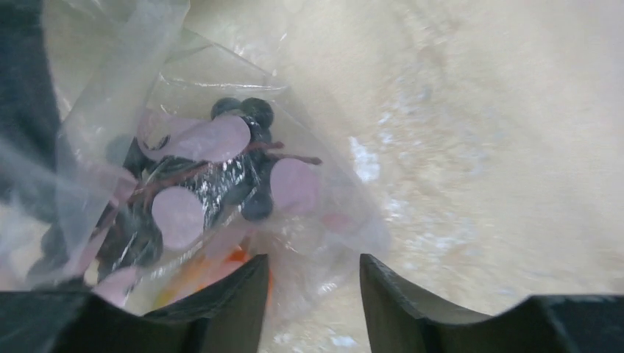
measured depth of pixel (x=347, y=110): 22.4 cm.
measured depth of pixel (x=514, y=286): 22.0 cm.
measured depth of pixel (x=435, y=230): 22.2 cm.
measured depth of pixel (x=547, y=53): 22.2 cm.
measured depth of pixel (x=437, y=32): 22.3 cm.
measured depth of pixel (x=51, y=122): 11.8 cm.
